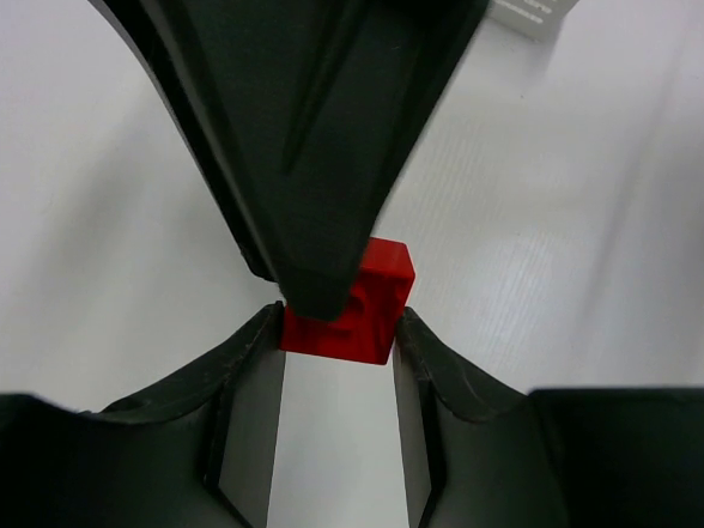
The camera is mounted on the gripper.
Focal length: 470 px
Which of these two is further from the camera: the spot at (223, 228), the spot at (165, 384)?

The spot at (223, 228).

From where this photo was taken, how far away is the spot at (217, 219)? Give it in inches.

13.3 in.

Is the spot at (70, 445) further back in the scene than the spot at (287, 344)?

No.

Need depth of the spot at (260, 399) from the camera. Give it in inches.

4.2 in.

